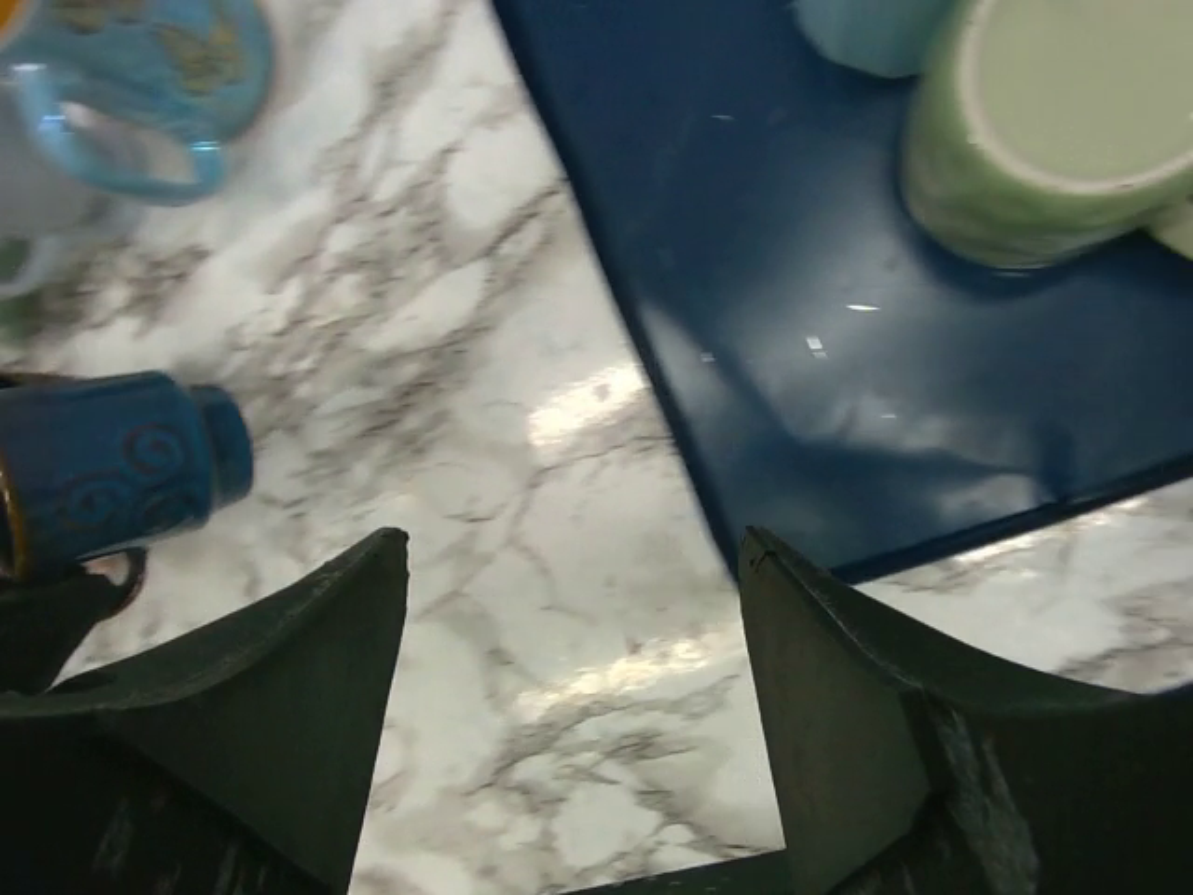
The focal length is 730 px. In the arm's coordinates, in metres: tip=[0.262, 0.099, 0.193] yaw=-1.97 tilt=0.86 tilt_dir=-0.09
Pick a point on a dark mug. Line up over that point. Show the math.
Dark mug: at (118, 465)
Spot straight below the gripper: (723, 471)
Error right in the picture: about -0.178 m
Error up in the picture: about 0.012 m
Picture right, in the arm's axes = (cos(yaw), sin(yaw)) = (cos(-1.97), sin(-1.97)) = (-0.389, -0.921)
Picture up, in the arm's axes = (-sin(yaw), cos(yaw)) = (0.921, -0.389)
Move = error right * picture right + error up * picture up = -0.178 * (-0.389, -0.921) + 0.012 * (0.921, -0.389) = (0.080, 0.159) m
Goal = tip + move = (0.262, 0.099) + (0.080, 0.159) = (0.342, 0.258) m
Distance to move = sqrt(0.080^2 + 0.159^2) = 0.178 m
Lined up before the move (within 0.02 m)? 0.178 >= 0.02, so no
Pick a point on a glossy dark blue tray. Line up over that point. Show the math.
Glossy dark blue tray: at (897, 405)
Spot straight below the gripper: (723, 471)
Error right in the picture: about 0.069 m
Error up in the picture: about 0.028 m
Picture right, in the arm's axes = (cos(yaw), sin(yaw)) = (cos(-1.97), sin(-1.97)) = (-0.389, -0.921)
Picture up, in the arm's axes = (-sin(yaw), cos(yaw)) = (0.921, -0.389)
Move = error right * picture right + error up * picture up = 0.069 * (-0.389, -0.921) + 0.028 * (0.921, -0.389) = (-0.001, -0.074) m
Goal = tip + move = (0.262, 0.099) + (-0.001, -0.074) = (0.261, 0.025) m
Distance to move = sqrt((-0.001)^2 + (-0.074)^2) = 0.074 m
Lined up before the move (within 0.02 m)? 0.074 >= 0.02, so no
